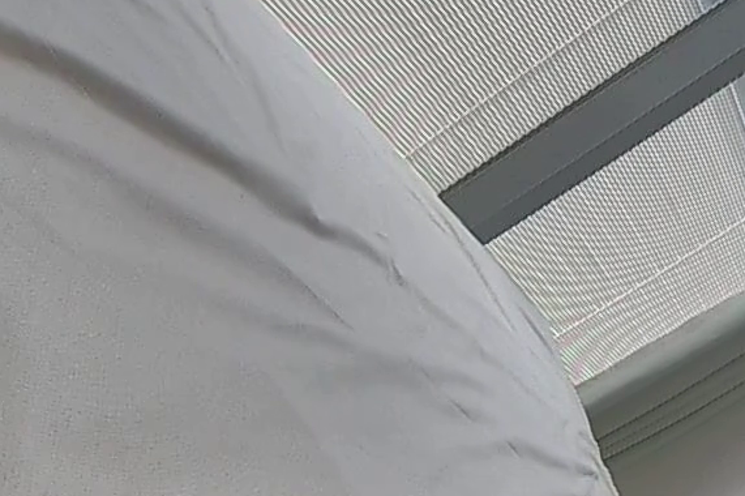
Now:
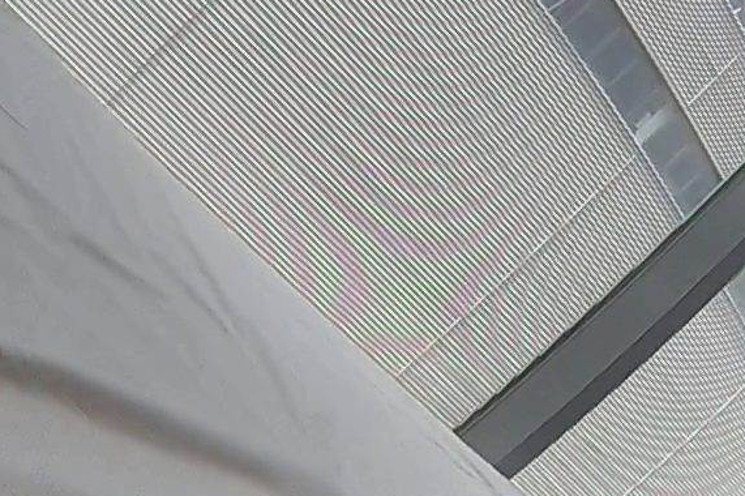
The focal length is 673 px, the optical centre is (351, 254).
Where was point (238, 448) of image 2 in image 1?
[222, 148]
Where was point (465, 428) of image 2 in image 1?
[448, 192]
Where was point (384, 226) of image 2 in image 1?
out of view
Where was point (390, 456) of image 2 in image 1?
[367, 192]
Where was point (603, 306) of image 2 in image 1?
[602, 93]
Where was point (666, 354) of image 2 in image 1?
[655, 150]
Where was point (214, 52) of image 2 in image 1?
out of view
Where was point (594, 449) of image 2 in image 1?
[573, 229]
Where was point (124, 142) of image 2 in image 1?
out of view
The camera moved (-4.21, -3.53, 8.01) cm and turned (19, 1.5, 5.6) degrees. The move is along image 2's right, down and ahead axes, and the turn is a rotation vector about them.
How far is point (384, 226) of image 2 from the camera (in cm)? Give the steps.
Match in image 1: out of view, so can't triangulate
Estimated depth ≈ 125.7 cm
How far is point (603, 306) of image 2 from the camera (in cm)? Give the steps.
Match in image 1: (602, 93)
Lens distortion: too large to triangulate
Estimated depth ≈ 142.3 cm
